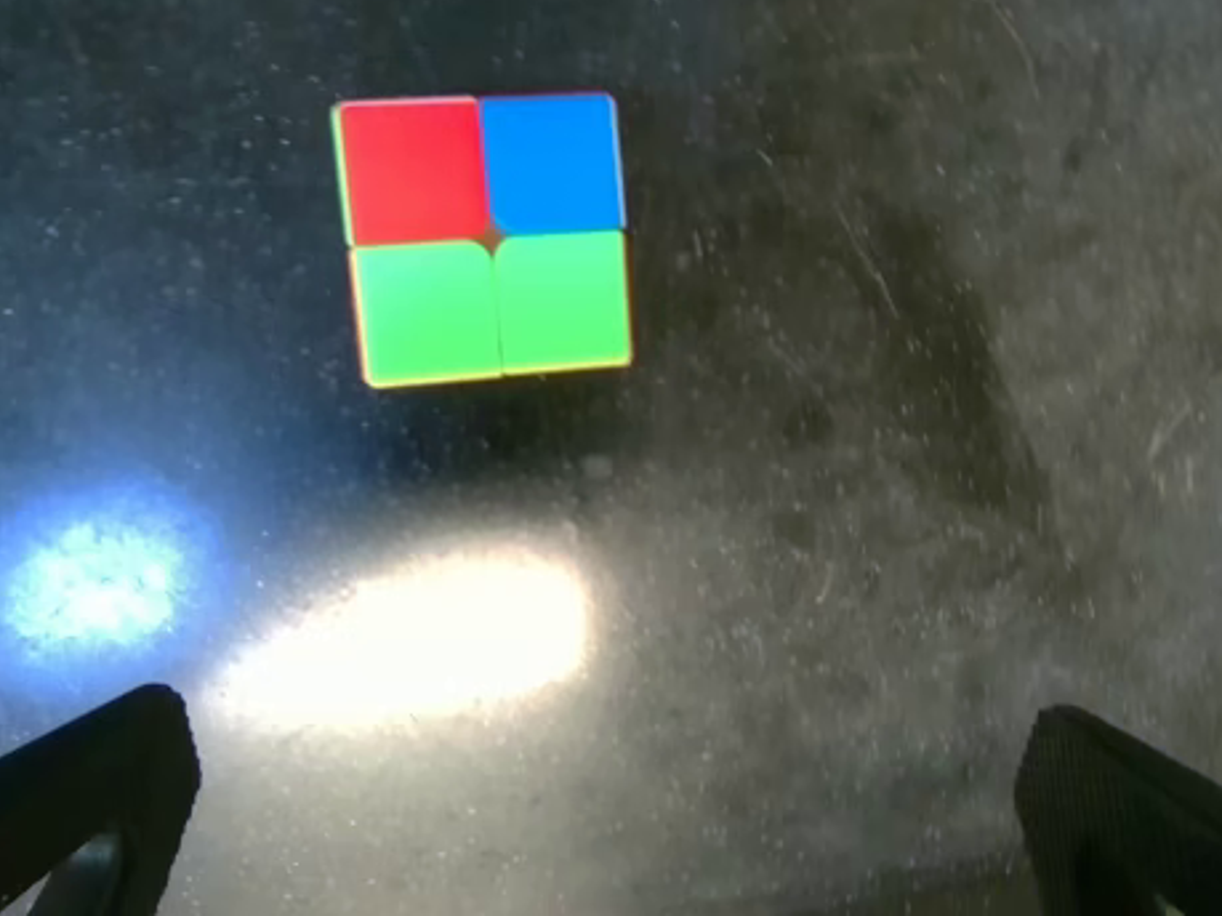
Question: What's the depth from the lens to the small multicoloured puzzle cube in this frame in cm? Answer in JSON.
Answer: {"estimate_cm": 15.6}

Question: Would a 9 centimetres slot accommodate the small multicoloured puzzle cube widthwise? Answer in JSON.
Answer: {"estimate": true}

